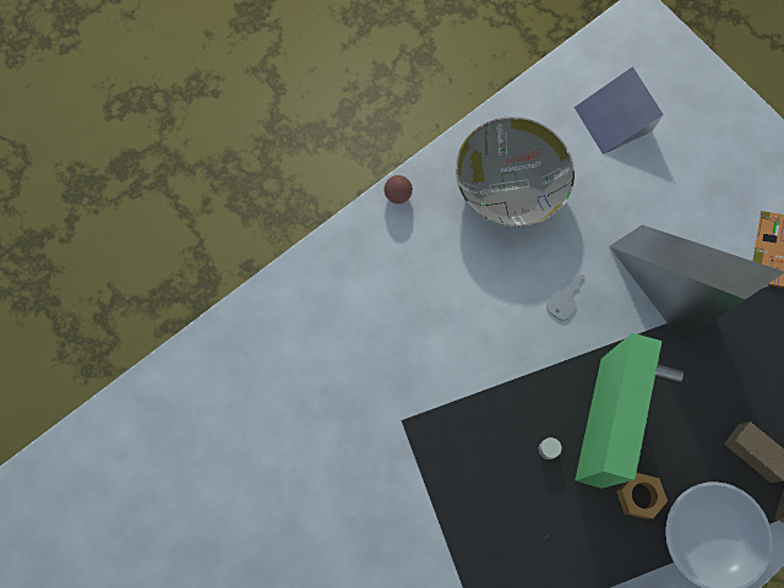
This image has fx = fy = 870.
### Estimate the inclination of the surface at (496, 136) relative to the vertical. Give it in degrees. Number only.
34

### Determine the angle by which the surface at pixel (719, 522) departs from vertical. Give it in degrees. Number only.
90

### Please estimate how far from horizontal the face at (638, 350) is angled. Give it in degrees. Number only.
0

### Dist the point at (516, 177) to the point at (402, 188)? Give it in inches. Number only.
5.1

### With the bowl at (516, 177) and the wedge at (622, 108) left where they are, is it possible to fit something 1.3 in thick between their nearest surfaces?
yes

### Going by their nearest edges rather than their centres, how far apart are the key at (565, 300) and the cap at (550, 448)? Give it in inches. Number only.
4.9

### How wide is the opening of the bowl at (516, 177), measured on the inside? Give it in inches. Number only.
4.7

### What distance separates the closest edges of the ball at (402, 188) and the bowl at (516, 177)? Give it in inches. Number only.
1.9

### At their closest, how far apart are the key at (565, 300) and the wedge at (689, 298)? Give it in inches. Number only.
1.6

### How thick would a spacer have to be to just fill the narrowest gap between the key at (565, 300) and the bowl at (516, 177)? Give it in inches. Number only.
2.7

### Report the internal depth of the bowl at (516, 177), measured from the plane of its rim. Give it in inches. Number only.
1.5

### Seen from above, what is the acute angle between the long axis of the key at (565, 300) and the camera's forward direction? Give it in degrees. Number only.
34

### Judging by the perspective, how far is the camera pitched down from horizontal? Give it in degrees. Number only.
74

